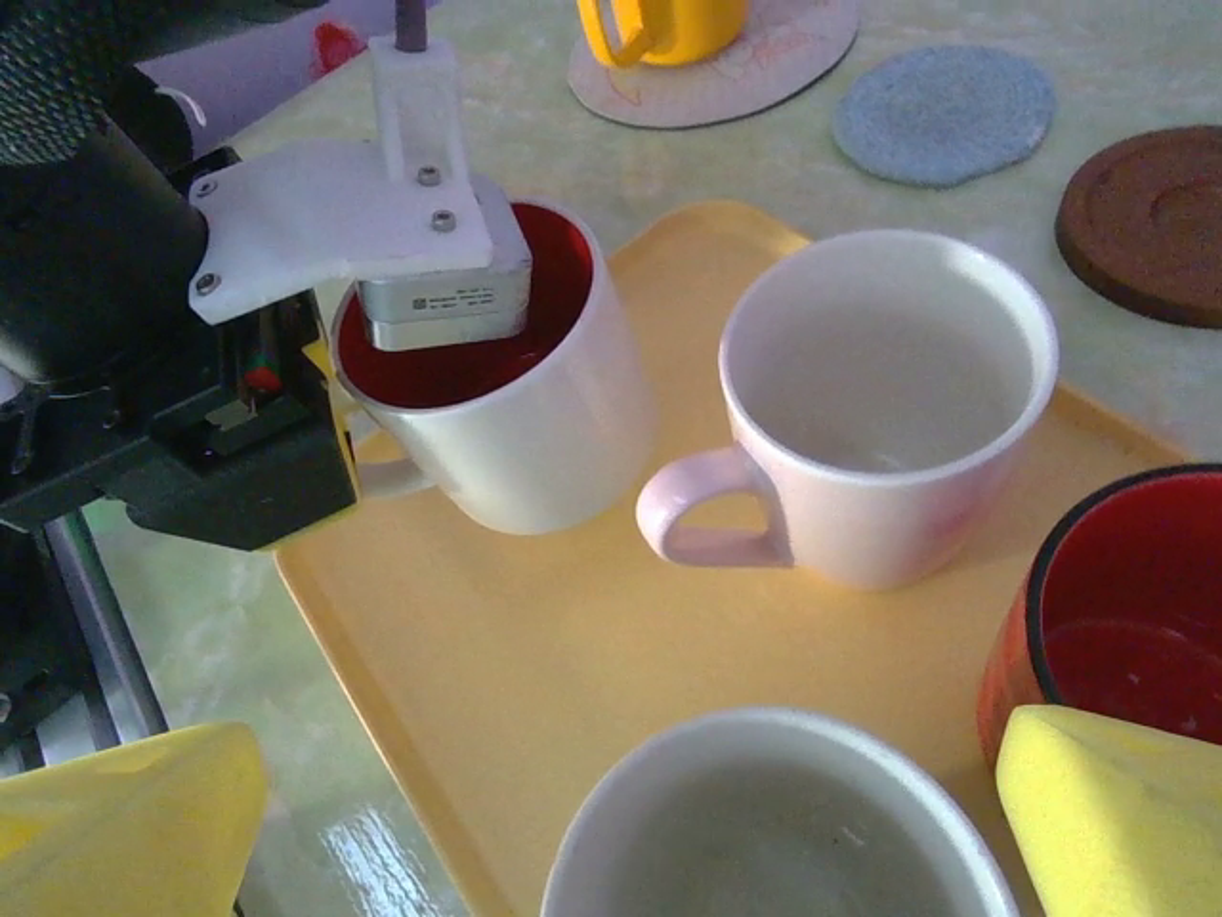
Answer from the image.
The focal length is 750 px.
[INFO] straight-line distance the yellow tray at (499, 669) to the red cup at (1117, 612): 8.0 inches.
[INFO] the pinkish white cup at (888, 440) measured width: 3.1 inches.
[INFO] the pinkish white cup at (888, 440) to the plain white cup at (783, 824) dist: 5.4 inches.
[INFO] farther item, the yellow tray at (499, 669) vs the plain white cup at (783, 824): The yellow tray.
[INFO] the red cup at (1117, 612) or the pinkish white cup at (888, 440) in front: The red cup.
